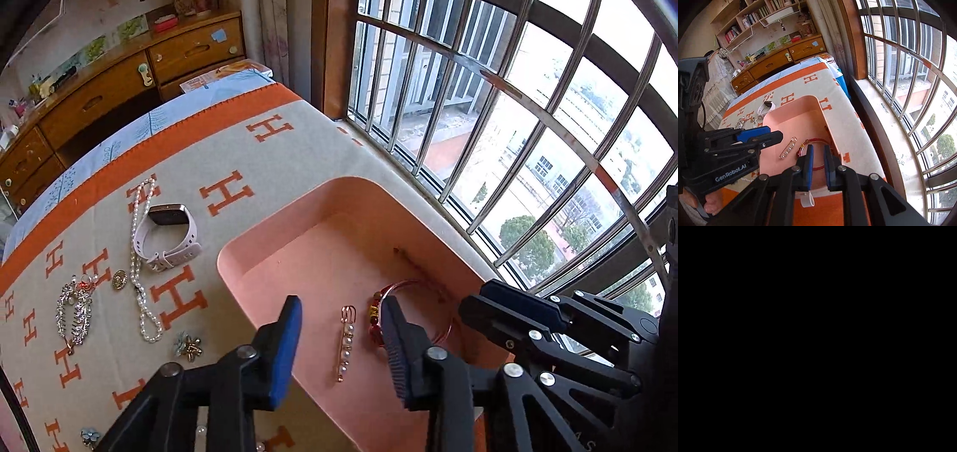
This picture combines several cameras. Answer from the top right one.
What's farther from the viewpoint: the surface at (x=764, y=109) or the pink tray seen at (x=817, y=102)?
The surface at (x=764, y=109) is the more distant one.

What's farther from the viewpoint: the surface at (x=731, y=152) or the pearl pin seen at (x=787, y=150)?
The pearl pin seen at (x=787, y=150) is the more distant one.

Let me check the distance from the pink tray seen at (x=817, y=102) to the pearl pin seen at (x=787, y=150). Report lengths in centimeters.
Close to 11.1 cm.

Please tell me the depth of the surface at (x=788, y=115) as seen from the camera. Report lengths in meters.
It's roughly 0.245 m from the lens.

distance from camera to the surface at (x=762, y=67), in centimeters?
90.5 cm or so.

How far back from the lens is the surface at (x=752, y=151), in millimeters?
Maybe 82 mm.

